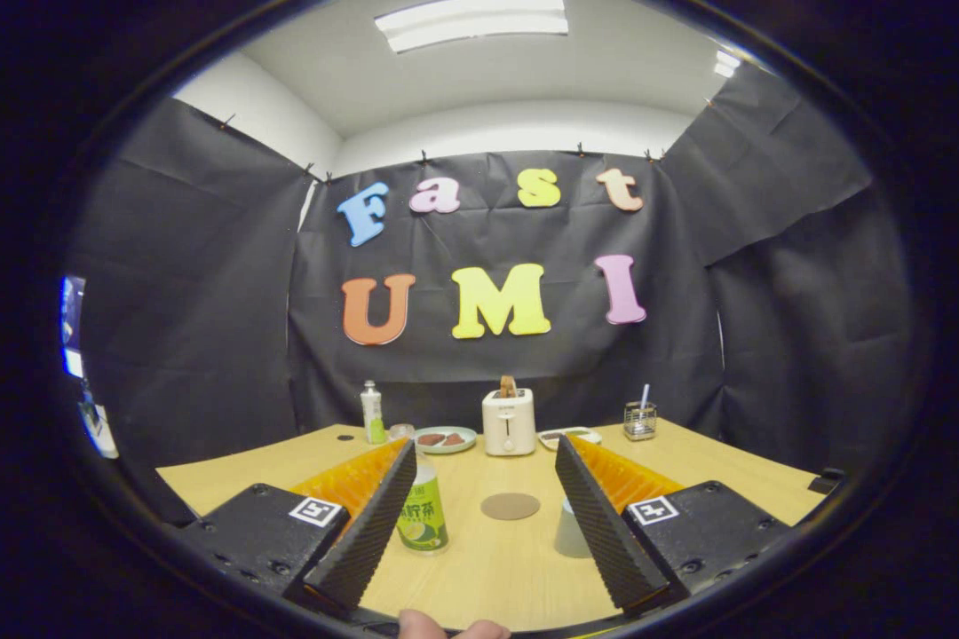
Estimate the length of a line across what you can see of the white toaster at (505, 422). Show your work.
Physical size ≈ 12.7 cm
Edges: (483, 423), (535, 421)
Size in pixels = sqrt((535 - 483)^2 + (423 - 421)^2) = 52 px
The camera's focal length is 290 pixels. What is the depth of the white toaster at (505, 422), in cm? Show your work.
Distance = focal length * physical size / size in pixels = 290 * 12.7 / 52 = 70.8 cm
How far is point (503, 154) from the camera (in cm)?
116.4
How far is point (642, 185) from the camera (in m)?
1.045
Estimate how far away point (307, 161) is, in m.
1.214
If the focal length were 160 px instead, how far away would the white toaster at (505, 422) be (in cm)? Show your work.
Distance = focal length * physical size / size in pixels = 160 * 12.7 / 52 = 39.1 cm
